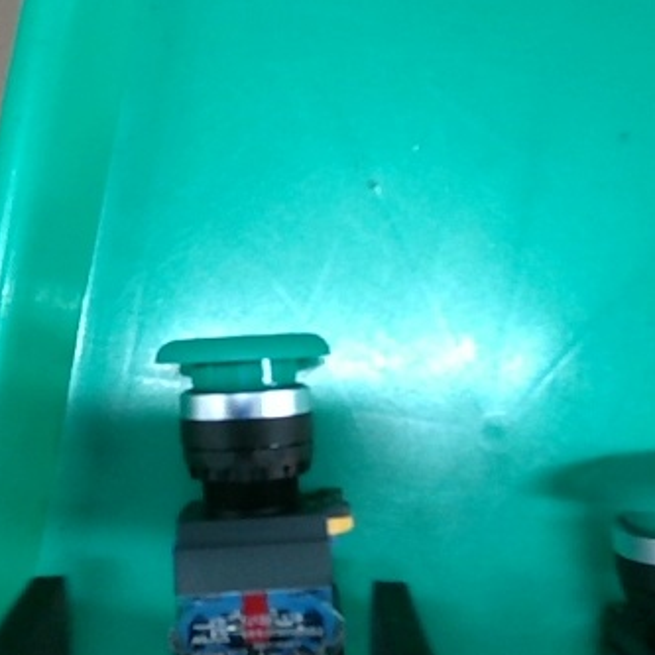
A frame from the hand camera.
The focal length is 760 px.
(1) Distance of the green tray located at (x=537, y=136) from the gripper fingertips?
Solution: 140 mm.
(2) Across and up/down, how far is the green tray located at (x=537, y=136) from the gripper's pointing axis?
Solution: 79 mm to the right, 108 mm up.
